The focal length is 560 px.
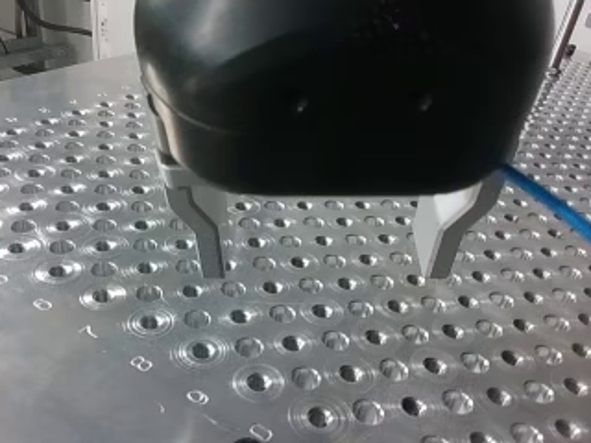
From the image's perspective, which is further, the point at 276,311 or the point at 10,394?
the point at 276,311

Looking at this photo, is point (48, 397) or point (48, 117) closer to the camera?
point (48, 397)

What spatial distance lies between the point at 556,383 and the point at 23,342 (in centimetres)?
16.2

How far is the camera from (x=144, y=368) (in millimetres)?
157

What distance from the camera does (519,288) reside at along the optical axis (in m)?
0.219

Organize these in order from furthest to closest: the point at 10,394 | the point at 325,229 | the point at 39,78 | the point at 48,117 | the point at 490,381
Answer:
the point at 39,78
the point at 48,117
the point at 325,229
the point at 490,381
the point at 10,394

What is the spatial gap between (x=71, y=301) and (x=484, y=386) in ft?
0.430

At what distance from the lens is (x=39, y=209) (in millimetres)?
217

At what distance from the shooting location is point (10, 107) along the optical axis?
0.295 m

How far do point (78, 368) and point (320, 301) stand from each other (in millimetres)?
81

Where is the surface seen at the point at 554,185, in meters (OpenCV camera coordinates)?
(0.142, -0.020, 0.312)

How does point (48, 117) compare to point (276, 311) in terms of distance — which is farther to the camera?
point (48, 117)

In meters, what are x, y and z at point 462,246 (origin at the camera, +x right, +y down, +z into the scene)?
(0.071, 0.011, 0.241)

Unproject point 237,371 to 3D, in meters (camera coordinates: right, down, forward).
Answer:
(-0.017, 0.044, 0.161)

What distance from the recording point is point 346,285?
0.681 ft

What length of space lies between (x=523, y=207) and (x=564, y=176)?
61 mm

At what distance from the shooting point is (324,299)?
0.641ft

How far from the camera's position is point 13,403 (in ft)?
0.462

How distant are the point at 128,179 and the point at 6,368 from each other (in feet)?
0.374

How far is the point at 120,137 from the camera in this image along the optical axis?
284mm

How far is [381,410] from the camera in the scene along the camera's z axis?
0.515 feet

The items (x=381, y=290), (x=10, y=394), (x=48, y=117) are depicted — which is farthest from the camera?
(x=48, y=117)

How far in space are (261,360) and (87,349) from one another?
50 mm
